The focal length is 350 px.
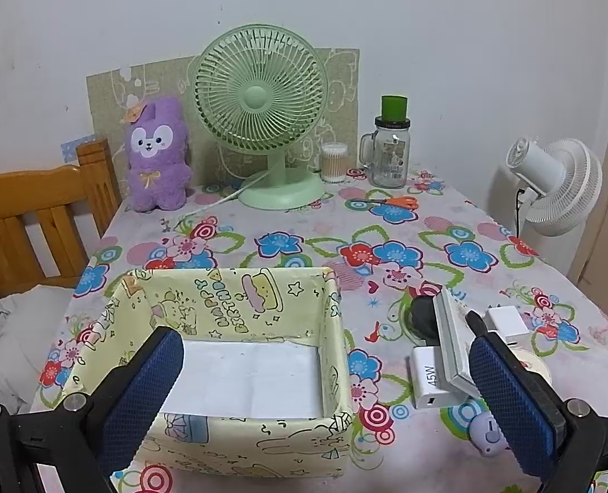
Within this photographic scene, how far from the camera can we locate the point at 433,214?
581 mm

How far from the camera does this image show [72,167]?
0.606m

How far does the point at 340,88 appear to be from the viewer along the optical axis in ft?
2.277

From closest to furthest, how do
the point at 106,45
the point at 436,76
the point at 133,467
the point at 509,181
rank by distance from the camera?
1. the point at 133,467
2. the point at 106,45
3. the point at 436,76
4. the point at 509,181

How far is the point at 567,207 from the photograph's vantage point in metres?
0.668

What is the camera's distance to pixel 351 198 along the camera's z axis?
0.648 metres

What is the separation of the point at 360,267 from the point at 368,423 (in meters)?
0.226

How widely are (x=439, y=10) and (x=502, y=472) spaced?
85.9 cm

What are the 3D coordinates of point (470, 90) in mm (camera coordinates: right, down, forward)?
(426, -398, 743)

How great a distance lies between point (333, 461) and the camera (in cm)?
20.4

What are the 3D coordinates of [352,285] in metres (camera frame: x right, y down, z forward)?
(0.060, 0.049, 0.426)

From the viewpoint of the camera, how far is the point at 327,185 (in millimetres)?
706

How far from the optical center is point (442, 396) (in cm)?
26.1

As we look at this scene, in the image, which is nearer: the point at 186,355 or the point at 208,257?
the point at 186,355

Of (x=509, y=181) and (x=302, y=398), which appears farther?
(x=509, y=181)

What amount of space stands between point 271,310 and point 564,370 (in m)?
0.319

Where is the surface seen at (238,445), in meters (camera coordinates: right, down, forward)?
(-0.041, 0.122, 0.184)

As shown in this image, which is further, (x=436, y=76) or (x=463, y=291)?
(x=436, y=76)

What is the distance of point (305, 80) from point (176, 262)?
331mm

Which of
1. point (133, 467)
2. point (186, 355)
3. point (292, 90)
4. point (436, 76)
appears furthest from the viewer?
point (436, 76)

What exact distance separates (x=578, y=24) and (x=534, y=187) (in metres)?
0.608

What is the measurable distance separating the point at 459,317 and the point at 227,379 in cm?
22.9

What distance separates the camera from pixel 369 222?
564 millimetres
